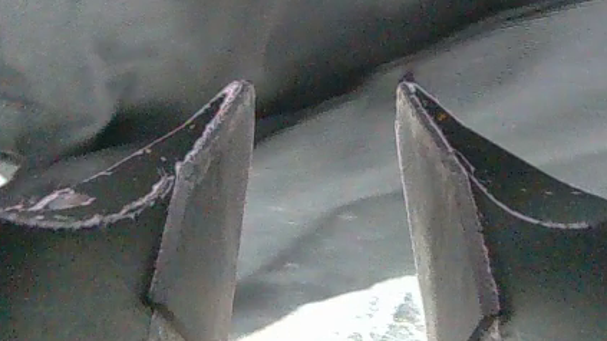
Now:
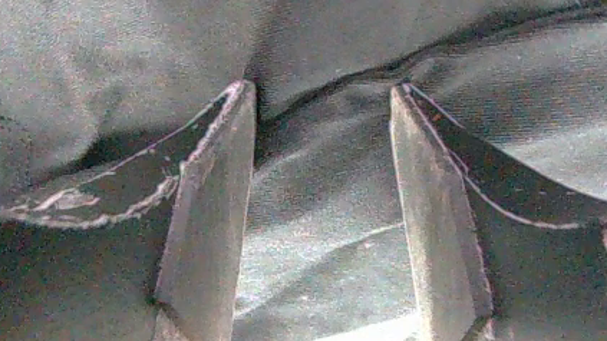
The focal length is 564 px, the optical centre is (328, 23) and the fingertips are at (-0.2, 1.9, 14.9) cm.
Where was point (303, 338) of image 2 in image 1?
[294, 304]
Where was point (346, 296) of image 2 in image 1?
[333, 263]
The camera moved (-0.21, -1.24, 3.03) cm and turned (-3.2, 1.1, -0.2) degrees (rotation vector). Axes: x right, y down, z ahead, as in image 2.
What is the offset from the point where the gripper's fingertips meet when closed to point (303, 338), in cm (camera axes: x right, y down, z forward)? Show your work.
Same point in image 1: (294, 304)
Lens distortion: small
Corrected for the turn = (294, 304) rotated by (3.2, -1.1, 0.2) degrees = (283, 266)
Disparity in y = 266 − 338 = -72 px
Pixels from centre = 266 − 23 = 243 px
Depth = (focal length × move down − pixels from centre × move ahead) / disparity = (564 × (-1.24) − 243 × 3.03) / (-72) = (-699.36 − 736.29) / (-72) = -1435.65 / (-72) = 19.9 cm
Right of the camera = (x − centre x) × depth / focal length = (303 − 328) × 19.9 / 564 = -0.9 cm
Down from the camera = (y − centre y) × depth / focal length = (338 − 23) × 19.9 / 564 = 11.1 cm
From the fingertips = (right, down, depth) − fingertips = (-0.9, 11.1, 19.9) − (-0.2, 1.9, 14.9) = (-0.7, 9.2, 5.0) cm
Would closing now pinch that exact spot? no
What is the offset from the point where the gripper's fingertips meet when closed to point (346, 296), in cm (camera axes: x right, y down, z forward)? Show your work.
Same point in image 1: (333, 263)
Lens distortion: small
Corrected for the turn = (333, 263) rotated by (3.2, -1.1, 0.2) degrees = (321, 227)
Disparity in y = 227 − 296 = -69 px
Pixels from centre = 227 − 23 = 204 px
Depth = (focal length × move down − pixels from centre × move ahead) / disparity = (564 × (-1.24) − 204 × 3.03) / (-69) = (-699.36 − 618.12) / (-69) = -1317.48 / (-69) = 19.1 cm
Right of the camera = (x − centre x) × depth / focal length = (346 − 328) × 19.1 / 564 = 0.6 cm
Down from the camera = (y − centre y) × depth / focal length = (296 − 23) × 19.1 / 564 = 9.2 cm
From the fingertips = (right, down, depth) − fingertips = (0.6, 9.2, 19.1) − (-0.2, 1.9, 14.9) = (0.8, 7.3, 4.2) cm
Would closing now pinch that exact spot? no
